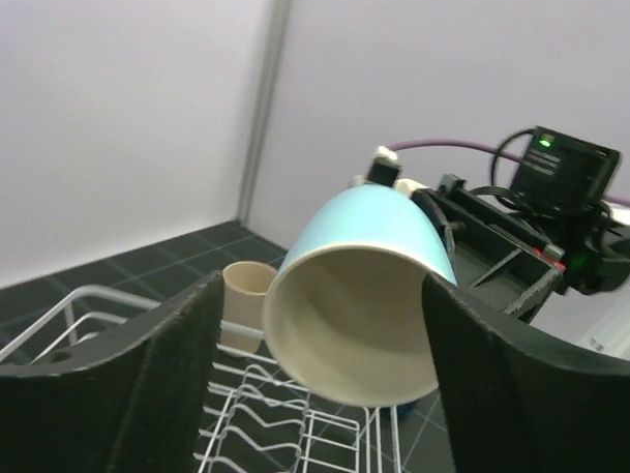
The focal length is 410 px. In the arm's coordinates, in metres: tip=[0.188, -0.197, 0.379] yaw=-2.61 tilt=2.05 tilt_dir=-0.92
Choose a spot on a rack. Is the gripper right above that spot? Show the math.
Rack: at (265, 429)
Spot straight below the gripper: (322, 284)
Gap right in the image: about 0.003 m
Gap up in the image: about 0.255 m, after correcting for the viewing angle (in raw pixels, the point is below the landing spot)
Image right, in the arm's axes = (cos(yaw), sin(yaw)) = (cos(-2.61), sin(-2.61)) = (-0.862, -0.507)
Image up, in the arm's axes = (-sin(yaw), cos(yaw)) = (0.507, -0.862)
Move = gap right * image right + gap up * image up = 0.003 * (-0.862, -0.507) + 0.255 * (0.507, -0.862) = (0.127, -0.221) m
Goal = tip + move = (0.188, -0.197) + (0.127, -0.221) = (0.315, -0.418) m
Length of the move = sqrt(0.127^2 + (-0.221)^2) = 0.255 m
Lined up (within 0.02 m)? 0.255 >= 0.02, so no
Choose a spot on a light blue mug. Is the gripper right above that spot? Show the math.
Light blue mug: at (343, 325)
Spot straight below the gripper: (322, 284)
Gap right in the image: about 0.019 m
Gap up in the image: about 0.036 m, after correcting for the viewing angle (in raw pixels, the point is below the landing spot)
Image right, in the arm's axes = (cos(yaw), sin(yaw)) = (cos(-2.61), sin(-2.61)) = (-0.862, -0.507)
Image up, in the arm's axes = (-sin(yaw), cos(yaw)) = (0.507, -0.862)
Move = gap right * image right + gap up * image up = 0.019 * (-0.862, -0.507) + 0.036 * (0.507, -0.862) = (0.002, -0.041) m
Goal = tip + move = (0.188, -0.197) + (0.002, -0.041) = (0.190, -0.238) m
Length of the move = sqrt(0.002^2 + (-0.041)^2) = 0.041 m
Lined up (within 0.02 m)? 0.041 >= 0.02, so no
